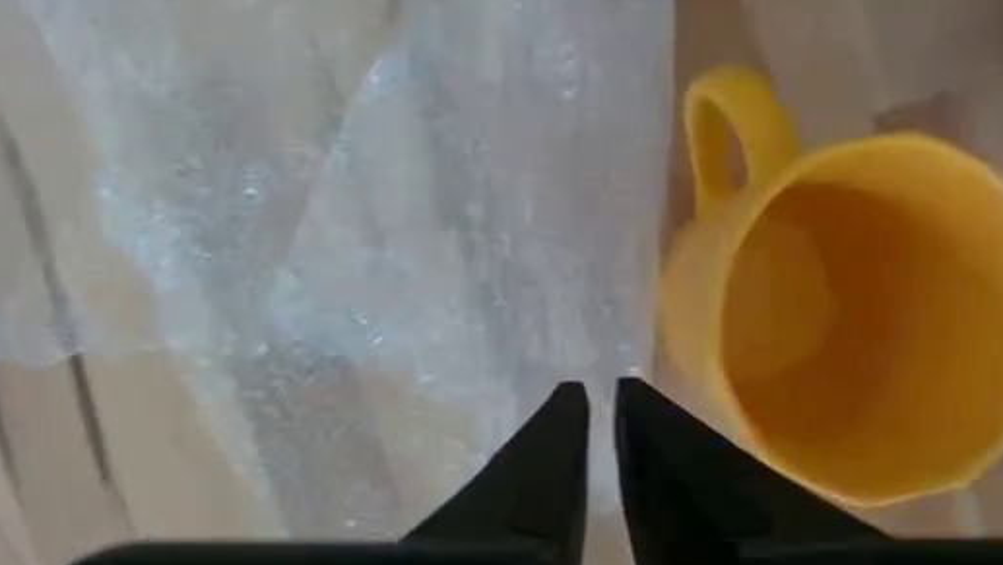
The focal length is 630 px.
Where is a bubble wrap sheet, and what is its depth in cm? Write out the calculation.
Pixel: (373, 117)
Edge pixels: (49, 244), (656, 244)
Apparent size = 656 - 49 = 607 px
Actual size ≈ 23.2 cm
Distance from the camera = focal length · actual size / apparent size = 630 · 23.2 / 607 = 24.1 cm
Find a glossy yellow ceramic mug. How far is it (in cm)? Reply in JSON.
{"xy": [860, 284], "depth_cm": 22.9}
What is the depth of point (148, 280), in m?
0.24
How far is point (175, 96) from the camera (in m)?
0.23
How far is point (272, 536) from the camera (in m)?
0.25
